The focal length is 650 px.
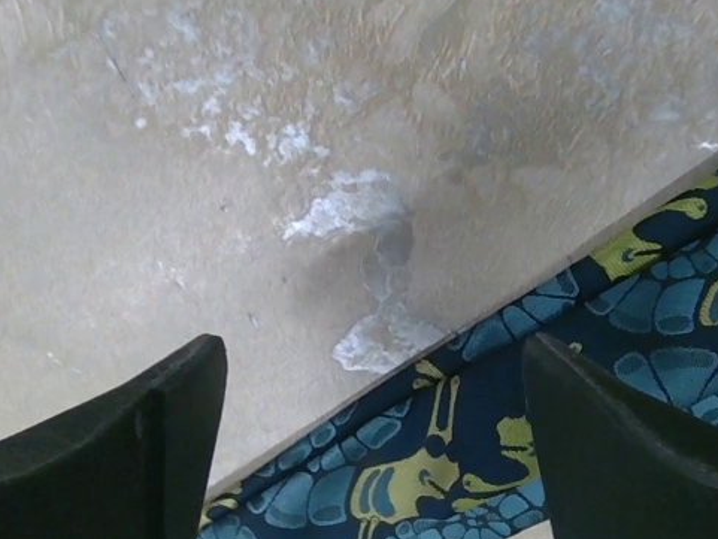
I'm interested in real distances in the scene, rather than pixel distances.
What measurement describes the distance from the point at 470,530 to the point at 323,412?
0.171 feet

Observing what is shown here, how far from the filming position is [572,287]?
0.525 ft

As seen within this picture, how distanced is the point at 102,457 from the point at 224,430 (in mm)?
111

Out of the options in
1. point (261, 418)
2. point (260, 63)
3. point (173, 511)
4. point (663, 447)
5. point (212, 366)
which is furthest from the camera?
point (261, 418)

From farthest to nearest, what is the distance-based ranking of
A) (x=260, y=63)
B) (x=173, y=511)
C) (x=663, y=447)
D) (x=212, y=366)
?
(x=260, y=63) → (x=212, y=366) → (x=173, y=511) → (x=663, y=447)

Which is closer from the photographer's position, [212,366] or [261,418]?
[212,366]

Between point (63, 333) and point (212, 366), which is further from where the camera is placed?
point (63, 333)

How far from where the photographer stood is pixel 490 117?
157 millimetres

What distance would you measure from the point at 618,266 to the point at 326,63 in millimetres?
87

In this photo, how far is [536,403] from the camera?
0.137 meters

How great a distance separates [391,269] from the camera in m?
0.171

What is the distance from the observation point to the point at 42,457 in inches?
3.16

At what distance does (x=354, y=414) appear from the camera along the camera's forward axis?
18.1 cm

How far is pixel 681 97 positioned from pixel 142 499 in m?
0.140

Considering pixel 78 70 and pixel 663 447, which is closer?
pixel 663 447

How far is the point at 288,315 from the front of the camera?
0.180 m

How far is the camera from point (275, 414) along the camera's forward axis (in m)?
0.188

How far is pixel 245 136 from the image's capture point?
0.170m

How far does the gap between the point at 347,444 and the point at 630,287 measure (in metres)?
0.086

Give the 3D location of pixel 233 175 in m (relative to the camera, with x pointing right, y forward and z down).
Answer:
(-0.033, 0.173, -0.025)

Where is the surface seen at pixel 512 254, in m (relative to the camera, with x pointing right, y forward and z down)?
(0.039, 0.164, -0.004)

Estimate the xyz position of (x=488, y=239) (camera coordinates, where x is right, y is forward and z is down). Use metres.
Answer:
(0.033, 0.164, -0.008)

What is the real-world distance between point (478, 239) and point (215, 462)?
103 mm
